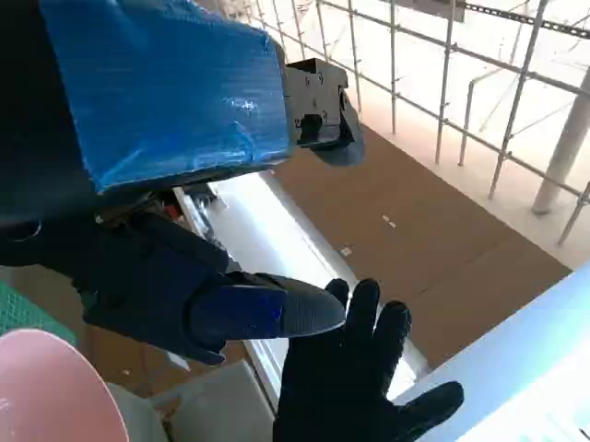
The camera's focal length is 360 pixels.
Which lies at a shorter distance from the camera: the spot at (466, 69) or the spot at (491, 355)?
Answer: The spot at (491, 355)
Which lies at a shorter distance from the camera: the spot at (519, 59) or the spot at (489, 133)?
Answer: The spot at (519, 59)
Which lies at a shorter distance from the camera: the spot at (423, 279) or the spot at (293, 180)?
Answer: The spot at (423, 279)
